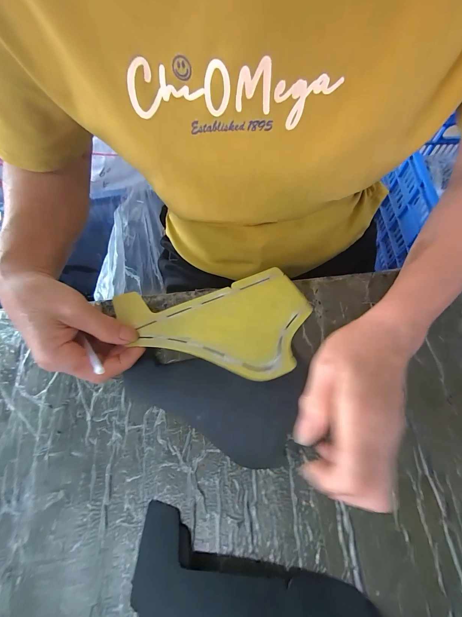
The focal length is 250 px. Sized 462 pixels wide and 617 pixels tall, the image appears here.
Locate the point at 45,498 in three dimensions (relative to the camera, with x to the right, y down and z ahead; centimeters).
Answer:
(-15.9, 16.4, 22.5)

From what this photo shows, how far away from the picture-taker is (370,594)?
0.181m

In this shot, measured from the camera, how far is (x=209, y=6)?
0.135m

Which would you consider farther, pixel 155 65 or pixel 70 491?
pixel 70 491

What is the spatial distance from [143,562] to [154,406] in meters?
0.113

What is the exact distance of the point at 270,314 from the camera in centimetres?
25.8

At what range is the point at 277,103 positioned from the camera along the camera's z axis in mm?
170

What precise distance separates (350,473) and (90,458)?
0.221 meters

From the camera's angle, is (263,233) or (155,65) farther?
(263,233)

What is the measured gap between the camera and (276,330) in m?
0.248

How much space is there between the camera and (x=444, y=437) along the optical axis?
0.693 feet

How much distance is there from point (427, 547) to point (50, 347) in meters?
0.339

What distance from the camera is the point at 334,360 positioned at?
7.14 inches

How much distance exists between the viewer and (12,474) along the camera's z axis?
0.770 ft

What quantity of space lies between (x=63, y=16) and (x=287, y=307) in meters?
0.248

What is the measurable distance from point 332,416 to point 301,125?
20.7 cm

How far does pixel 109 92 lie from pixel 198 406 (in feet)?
0.820

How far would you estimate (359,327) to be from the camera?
0.628 feet

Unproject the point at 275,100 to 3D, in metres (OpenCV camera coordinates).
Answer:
(0.030, -0.138, 0.168)

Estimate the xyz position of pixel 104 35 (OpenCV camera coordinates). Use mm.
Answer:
(-72, -158, 153)

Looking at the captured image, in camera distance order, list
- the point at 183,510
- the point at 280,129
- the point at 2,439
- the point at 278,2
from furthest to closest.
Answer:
the point at 2,439 → the point at 183,510 → the point at 280,129 → the point at 278,2

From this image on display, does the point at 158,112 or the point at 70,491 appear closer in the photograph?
the point at 158,112

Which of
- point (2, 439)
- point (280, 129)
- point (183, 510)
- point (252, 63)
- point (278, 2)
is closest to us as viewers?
point (278, 2)
